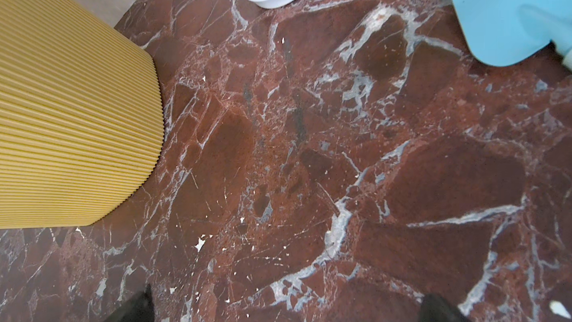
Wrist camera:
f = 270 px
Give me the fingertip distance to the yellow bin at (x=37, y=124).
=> about 234 mm
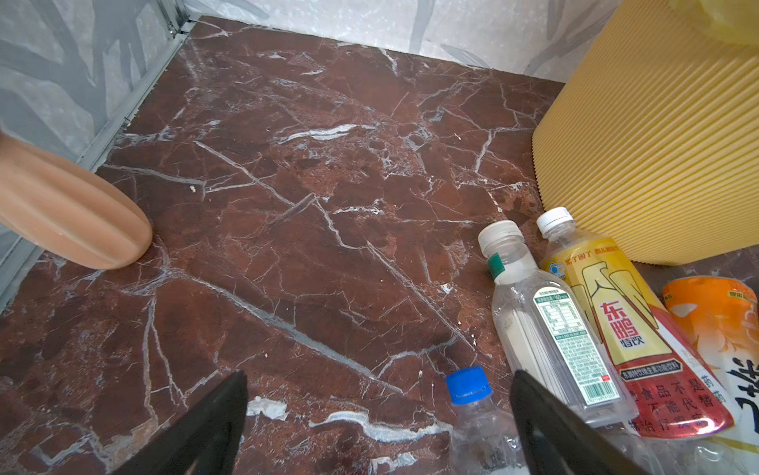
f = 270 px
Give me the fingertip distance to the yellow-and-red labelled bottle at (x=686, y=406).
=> about 236 mm
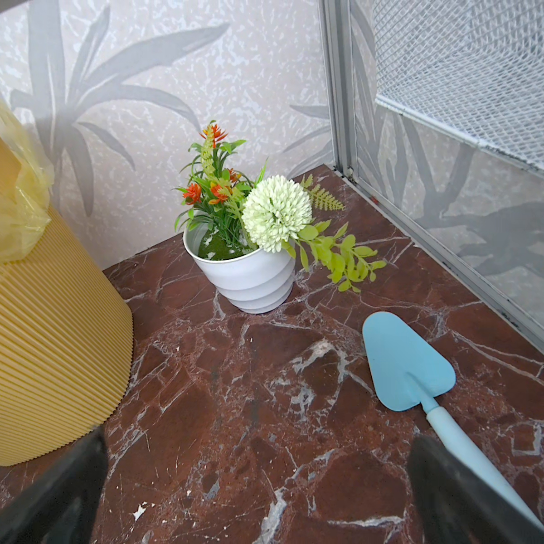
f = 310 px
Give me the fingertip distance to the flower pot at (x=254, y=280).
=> about 246 mm
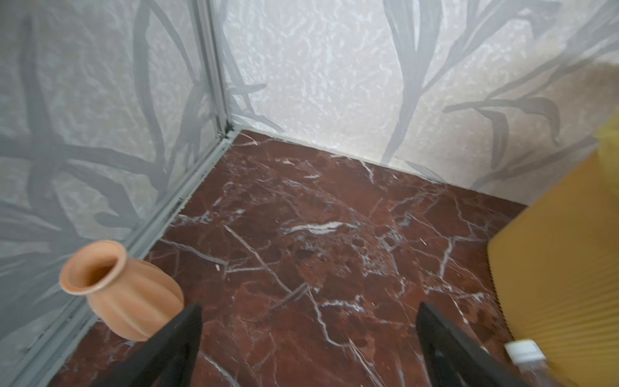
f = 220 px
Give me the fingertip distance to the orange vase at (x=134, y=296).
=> about 170 mm
